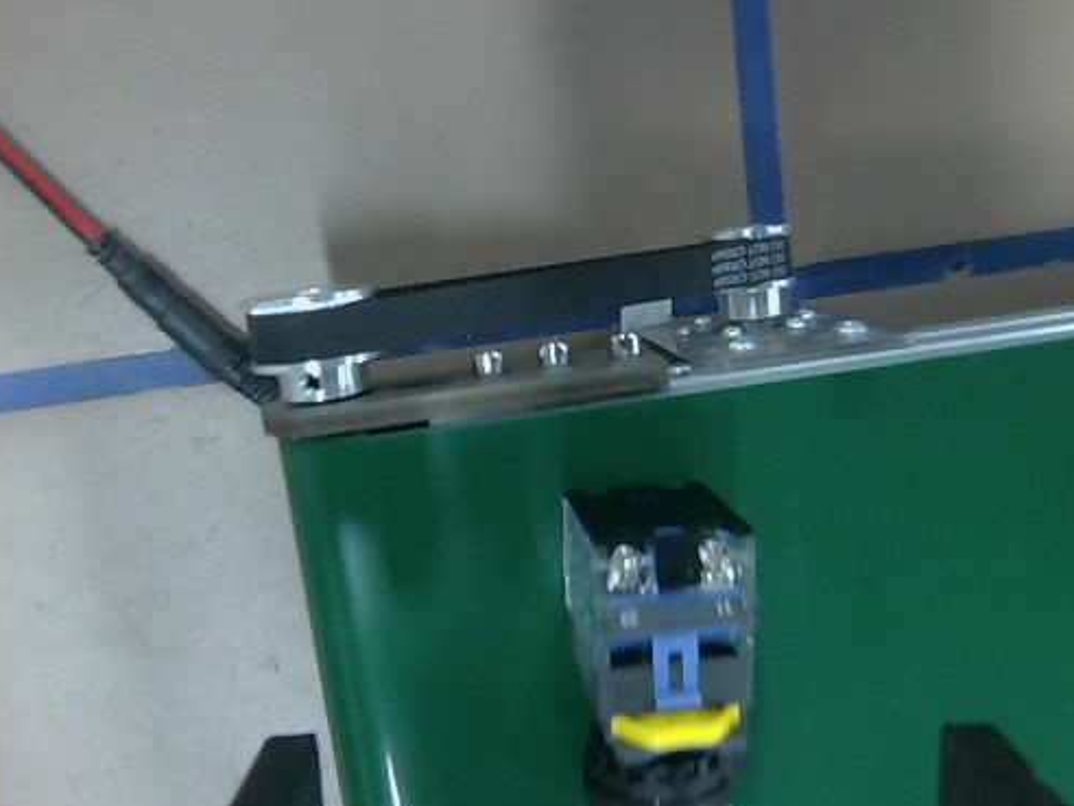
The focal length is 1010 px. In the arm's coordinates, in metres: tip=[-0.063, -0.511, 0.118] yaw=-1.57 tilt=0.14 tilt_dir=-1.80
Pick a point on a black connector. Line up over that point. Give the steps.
Black connector: pixel (180, 313)
Spot straight below the gripper: (585, 664)
Gap right in the picture ≈ -0.089 m
Gap up in the picture ≈ 0.063 m
Picture right, in the arm's axes = (cos(yaw), sin(yaw)) = (cos(-1.57), sin(-1.57)) = (0.001, -1.000)
Picture up, in the arm's axes = (-sin(yaw), cos(yaw)) = (1.000, 0.001)
Move = gap right * picture right + gap up * picture up = -0.089 * (0.001, -1.000) + 0.063 * (1.000, 0.001) = (0.063, 0.089) m
New position = tip + move = (-0.063, -0.511) + (0.063, 0.089) = (0.000, -0.422) m
Distance to move = sqrt(0.063^2 + 0.089^2) = 0.109 m
Lined up before the move (within 0.02 m)? 0.109 >= 0.02, so no
